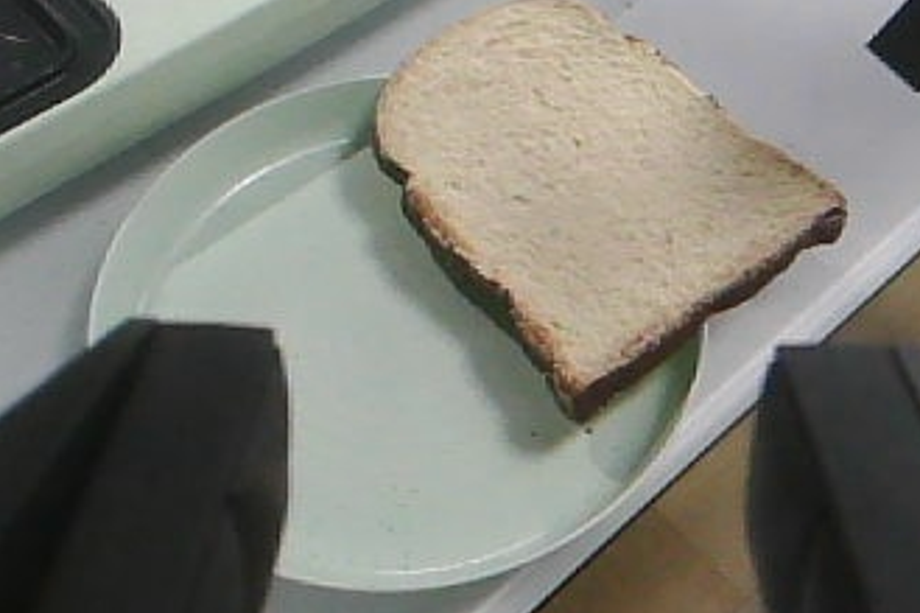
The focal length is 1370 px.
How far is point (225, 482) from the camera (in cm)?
9.3
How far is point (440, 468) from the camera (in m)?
0.401
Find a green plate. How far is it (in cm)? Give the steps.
Pixel: (440, 468)
Edges: (151, 185), (583, 531)
Size in the image = sqrt((583 - 151)**2 + (531 - 185)**2) = 553 px
Physical size ~ 17.7 cm
Distance = focal length * physical size / size in the image = 1370 * 17.7 / 553 = 43.8 cm
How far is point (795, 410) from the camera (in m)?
0.104
